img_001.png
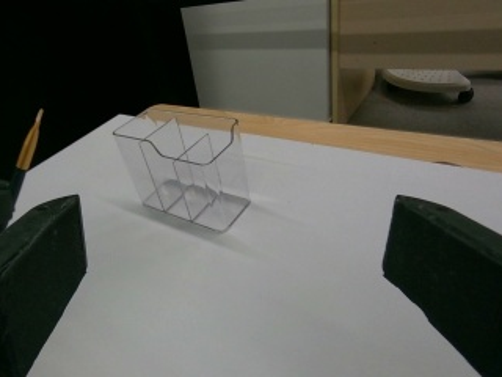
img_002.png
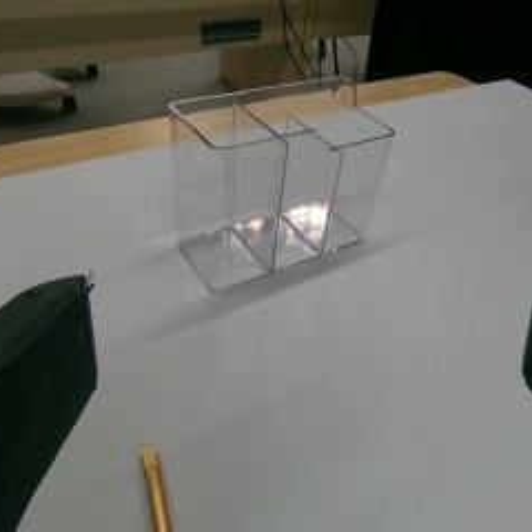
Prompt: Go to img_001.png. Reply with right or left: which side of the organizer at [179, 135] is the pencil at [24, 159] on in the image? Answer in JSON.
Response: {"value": "left"}

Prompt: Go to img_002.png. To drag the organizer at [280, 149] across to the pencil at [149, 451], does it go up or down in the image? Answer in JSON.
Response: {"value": "down"}

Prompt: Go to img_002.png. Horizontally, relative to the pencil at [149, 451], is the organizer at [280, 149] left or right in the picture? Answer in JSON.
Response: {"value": "right"}

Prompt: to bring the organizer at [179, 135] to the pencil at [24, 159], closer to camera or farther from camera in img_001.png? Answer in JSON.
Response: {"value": "closer"}

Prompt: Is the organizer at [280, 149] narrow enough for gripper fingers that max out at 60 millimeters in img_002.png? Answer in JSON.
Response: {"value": false}

